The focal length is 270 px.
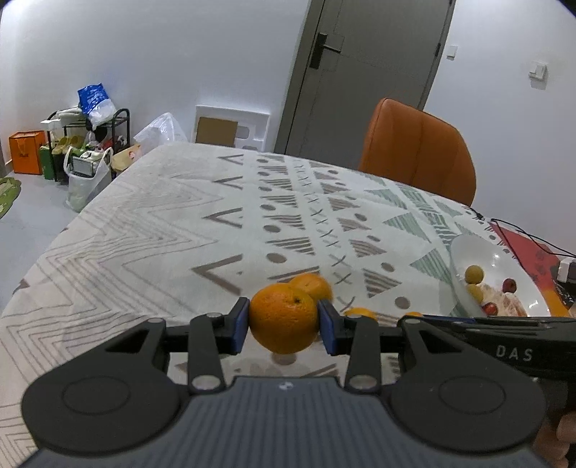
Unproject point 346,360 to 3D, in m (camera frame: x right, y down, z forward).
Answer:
(0.046, 0.090, 0.184)

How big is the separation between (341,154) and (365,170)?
110.8 cm

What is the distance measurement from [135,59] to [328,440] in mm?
1867

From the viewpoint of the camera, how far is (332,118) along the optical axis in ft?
4.984

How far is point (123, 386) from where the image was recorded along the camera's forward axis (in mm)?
50

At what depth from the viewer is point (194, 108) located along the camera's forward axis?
4.684ft

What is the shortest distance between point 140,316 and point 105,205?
0.525ft

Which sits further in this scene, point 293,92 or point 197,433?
point 293,92

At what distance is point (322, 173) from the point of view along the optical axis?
17.30 inches

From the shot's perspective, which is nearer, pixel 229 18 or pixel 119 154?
pixel 229 18

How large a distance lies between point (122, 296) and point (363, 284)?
213 millimetres

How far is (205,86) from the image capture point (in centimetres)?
135.6

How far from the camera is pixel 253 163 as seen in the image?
411mm

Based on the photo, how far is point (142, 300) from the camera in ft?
0.590

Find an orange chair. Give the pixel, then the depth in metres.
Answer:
[418,151], 0.731 metres

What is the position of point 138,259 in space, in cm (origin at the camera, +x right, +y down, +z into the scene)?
(-12.8, 1.6, 20.8)

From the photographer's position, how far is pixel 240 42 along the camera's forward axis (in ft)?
3.955

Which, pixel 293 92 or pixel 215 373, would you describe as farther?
pixel 293 92

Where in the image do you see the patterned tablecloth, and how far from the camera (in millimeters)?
[180, 234], 246 millimeters
